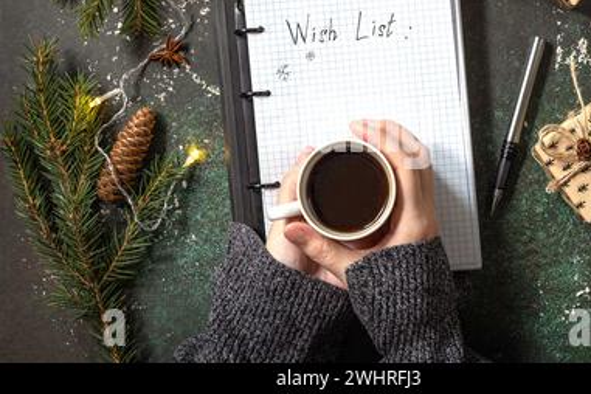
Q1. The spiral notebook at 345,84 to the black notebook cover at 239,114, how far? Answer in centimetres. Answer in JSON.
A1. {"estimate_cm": 8.0}

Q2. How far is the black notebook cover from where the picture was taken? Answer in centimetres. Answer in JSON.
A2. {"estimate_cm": 95.5}

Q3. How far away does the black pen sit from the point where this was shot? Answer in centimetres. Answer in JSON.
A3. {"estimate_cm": 95.4}

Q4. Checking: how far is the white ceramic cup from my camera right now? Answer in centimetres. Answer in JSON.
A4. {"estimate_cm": 86.0}

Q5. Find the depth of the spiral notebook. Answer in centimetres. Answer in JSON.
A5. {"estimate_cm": 95.3}

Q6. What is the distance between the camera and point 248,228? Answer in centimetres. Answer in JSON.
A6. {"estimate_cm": 93.3}

